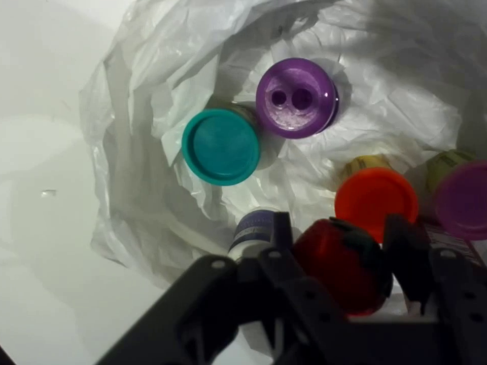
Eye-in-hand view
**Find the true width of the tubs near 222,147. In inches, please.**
roughly 2.0 in

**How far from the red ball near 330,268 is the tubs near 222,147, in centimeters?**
roughly 12.3 cm

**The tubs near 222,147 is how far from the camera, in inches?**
roughly 9.4 in

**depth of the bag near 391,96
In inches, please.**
roughly 9.8 in

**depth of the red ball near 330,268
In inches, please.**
roughly 5.7 in

